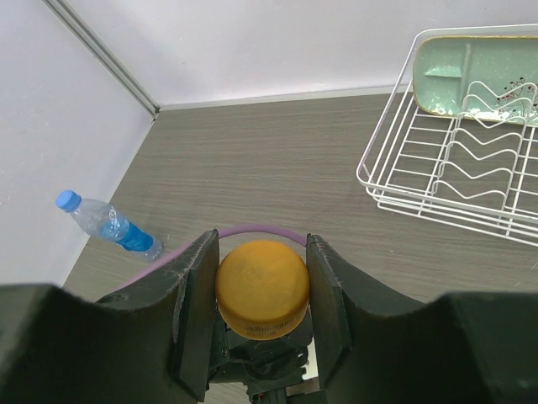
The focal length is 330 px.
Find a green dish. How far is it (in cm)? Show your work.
Location: (449, 66)
Edge pixels: (475, 37), (475, 115)
Apparent size = 115 − 37 = 78 px
Actual size ≈ 12.1 cm
Depth = focal length × actual size / apparent size = 330 × 12.1 / 78 = 51.2 cm
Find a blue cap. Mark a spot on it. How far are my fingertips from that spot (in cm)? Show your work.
Where the fingertips would meet: at (264, 241), depth ≈ 14.9 cm
Blue cap: at (68, 201), depth ≈ 51.1 cm
Forward = object depth − fingertip depth = 51.1 − 14.9 = 36.2 cm
Right of the fingertips ≈ -31.3 cm
Down from the fingertips ≈ -1.8 cm
Distance = √(forward² + right² + down²) = √(36.2² + (-31.3)² + (-1.8)²) = 47.9 cm
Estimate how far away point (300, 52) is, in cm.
67.3
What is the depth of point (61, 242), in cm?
80.3
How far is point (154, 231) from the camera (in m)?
0.71
